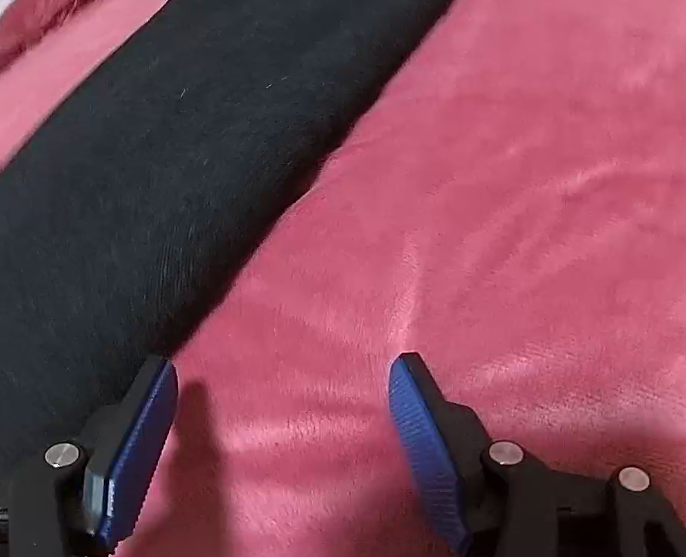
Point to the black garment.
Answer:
(177, 135)

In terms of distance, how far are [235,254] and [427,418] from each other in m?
0.096

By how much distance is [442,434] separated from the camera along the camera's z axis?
3.40 inches

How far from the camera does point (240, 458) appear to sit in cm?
12.2

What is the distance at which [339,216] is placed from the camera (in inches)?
6.36

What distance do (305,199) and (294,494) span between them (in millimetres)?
105

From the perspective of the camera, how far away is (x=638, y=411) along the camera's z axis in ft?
0.310

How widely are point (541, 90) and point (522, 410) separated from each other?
0.130m

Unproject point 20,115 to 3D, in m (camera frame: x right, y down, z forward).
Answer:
(-0.357, -0.178, 0.403)

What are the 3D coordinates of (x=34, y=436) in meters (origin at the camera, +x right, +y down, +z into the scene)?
(-0.102, 0.056, 0.125)

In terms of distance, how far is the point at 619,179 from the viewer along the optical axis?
13.5 centimetres

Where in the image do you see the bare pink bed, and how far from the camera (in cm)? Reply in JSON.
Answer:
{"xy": [556, 166], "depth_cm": 14.6}

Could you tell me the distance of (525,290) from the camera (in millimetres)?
125

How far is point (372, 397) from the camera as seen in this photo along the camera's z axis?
12.2 cm

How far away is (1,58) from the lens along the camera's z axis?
90.9 cm

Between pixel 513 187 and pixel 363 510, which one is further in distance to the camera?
pixel 513 187

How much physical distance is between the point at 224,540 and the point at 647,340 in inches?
4.87

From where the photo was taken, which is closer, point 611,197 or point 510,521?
point 510,521

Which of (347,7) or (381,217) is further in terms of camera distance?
(347,7)
